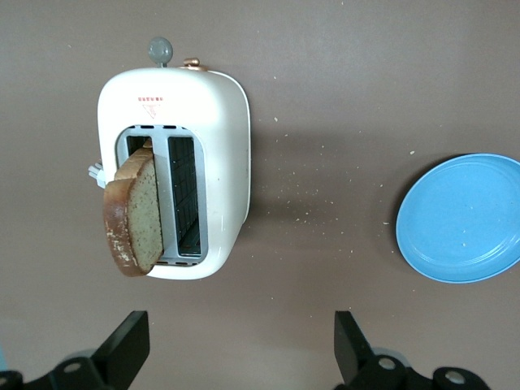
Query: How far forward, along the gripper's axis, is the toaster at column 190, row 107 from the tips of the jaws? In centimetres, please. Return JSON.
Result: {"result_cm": 13.4}
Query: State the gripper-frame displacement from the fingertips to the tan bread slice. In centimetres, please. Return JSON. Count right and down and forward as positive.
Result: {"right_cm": -9.8, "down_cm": -5.0, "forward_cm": 9.9}
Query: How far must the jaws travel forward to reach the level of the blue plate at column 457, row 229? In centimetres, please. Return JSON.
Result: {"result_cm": 30.2}
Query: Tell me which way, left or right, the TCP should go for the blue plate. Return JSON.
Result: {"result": "right"}
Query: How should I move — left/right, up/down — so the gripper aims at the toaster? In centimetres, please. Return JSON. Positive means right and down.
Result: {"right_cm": -5.6, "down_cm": -13.4}
